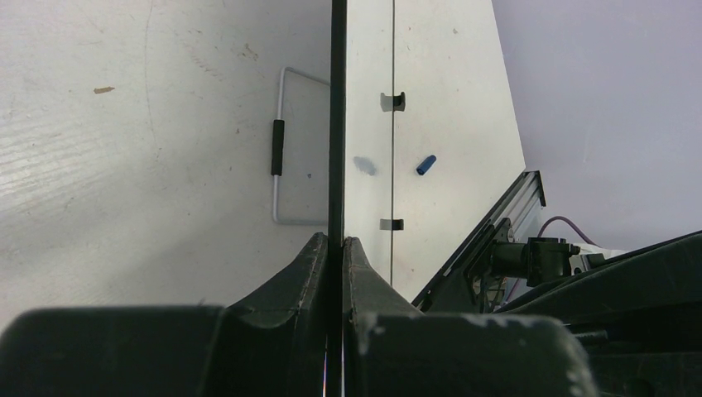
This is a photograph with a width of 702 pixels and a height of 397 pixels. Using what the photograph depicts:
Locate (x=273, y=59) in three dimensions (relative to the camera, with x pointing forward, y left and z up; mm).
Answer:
(341, 72, 137)

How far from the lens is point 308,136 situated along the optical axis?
0.37 metres

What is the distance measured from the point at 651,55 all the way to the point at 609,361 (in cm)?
70.8

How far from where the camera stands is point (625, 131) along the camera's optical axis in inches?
27.13

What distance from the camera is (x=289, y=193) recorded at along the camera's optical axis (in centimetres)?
35.0

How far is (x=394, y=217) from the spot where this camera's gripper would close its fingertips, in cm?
32.0

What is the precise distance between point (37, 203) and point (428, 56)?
490mm

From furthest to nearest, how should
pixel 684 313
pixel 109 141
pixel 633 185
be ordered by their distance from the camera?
pixel 633 185, pixel 109 141, pixel 684 313

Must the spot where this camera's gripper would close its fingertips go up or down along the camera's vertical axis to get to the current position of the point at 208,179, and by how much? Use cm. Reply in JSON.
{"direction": "up", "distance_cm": 3.7}

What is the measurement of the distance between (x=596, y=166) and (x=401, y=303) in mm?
846

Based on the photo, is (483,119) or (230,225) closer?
(230,225)

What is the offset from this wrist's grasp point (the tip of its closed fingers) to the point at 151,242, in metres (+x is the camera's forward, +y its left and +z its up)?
(0.113, 0.141, -0.012)

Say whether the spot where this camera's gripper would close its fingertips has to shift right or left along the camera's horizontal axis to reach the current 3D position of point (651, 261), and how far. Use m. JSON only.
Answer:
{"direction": "right", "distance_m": 0.127}

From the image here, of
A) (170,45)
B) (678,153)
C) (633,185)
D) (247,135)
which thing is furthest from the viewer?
(633,185)

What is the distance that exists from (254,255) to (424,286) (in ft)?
0.91

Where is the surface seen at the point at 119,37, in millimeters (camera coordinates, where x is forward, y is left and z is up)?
(251, 163, 117)

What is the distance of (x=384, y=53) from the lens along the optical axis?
0.45m

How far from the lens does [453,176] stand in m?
0.57

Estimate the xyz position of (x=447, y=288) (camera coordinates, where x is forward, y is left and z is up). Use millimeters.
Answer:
(546, -150, -130)

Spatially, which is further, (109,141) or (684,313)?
(109,141)

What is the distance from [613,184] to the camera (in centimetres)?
74.0

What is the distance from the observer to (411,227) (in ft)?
1.61

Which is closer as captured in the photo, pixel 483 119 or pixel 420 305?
pixel 420 305

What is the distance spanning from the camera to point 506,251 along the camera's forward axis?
2.039 feet

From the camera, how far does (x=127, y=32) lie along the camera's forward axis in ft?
0.84

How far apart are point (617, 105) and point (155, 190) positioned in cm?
79.9
